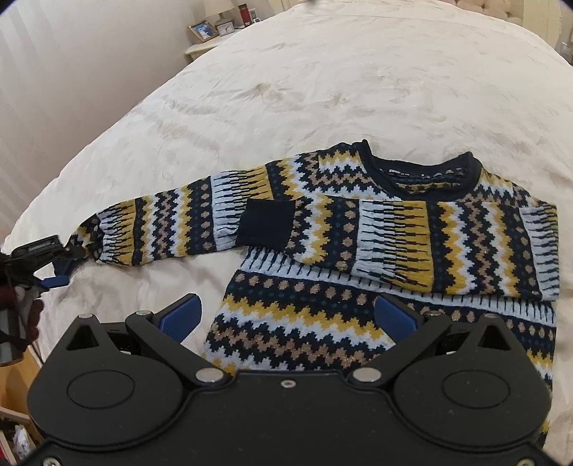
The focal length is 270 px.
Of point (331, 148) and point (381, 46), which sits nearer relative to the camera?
point (331, 148)

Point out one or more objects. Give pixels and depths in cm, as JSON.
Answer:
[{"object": "cream bedspread", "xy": [322, 89], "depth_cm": 49.6}, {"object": "patterned sweater", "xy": [394, 251], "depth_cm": 26.4}]

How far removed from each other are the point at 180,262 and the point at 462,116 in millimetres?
520

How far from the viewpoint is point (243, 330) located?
24.9cm

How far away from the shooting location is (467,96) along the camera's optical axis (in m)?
0.408

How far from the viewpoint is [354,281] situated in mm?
262

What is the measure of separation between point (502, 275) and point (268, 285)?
25.6 centimetres

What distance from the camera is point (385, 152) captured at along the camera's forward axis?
0.358m

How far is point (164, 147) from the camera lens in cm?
47.9

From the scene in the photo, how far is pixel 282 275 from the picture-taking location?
0.283m

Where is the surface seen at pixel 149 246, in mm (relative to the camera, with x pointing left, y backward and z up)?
(202, -339, -15)

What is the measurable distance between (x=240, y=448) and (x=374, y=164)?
0.362 m

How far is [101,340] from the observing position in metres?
0.063

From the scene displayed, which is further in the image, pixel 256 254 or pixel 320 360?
pixel 256 254

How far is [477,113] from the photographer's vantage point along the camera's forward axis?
1.218 ft

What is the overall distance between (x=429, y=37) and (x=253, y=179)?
2.765 ft

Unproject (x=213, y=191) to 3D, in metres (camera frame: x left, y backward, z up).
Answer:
(0.112, -0.365, 0.064)

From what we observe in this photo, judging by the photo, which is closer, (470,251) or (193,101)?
(470,251)
